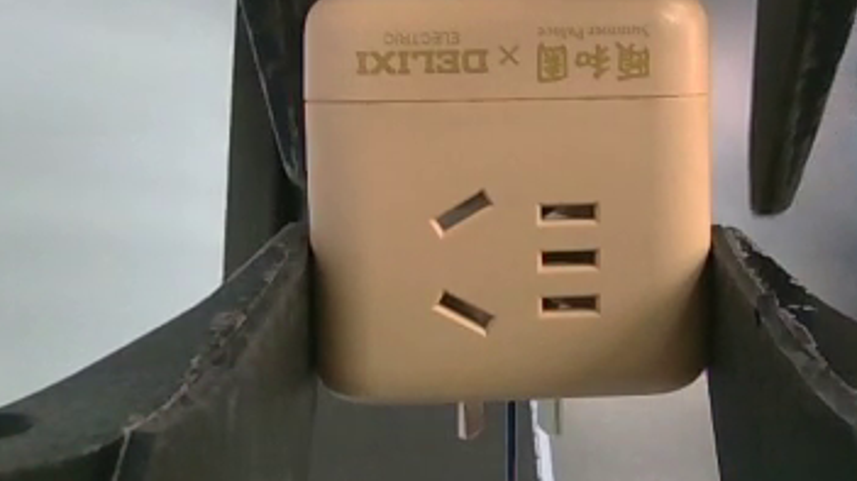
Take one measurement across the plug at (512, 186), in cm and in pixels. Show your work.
Actual size ≈ 5.5 cm
Edge pixels: (308, 192), (708, 182)
Size in pixels = sqrt((708 - 308)^2 + (192 - 182)^2) = 400 px
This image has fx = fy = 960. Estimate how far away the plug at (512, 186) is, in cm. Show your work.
Distance = focal length * actual size / size in pixels = 960 * 5.5 / 400 = 13.2 cm
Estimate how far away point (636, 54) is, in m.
0.128
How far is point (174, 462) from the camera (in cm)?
7.6
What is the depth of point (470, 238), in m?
0.130
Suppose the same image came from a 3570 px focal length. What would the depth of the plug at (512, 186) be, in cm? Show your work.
Distance = focal length * actual size / size in pixels = 3570 * 5.5 / 400 = 49.1 cm
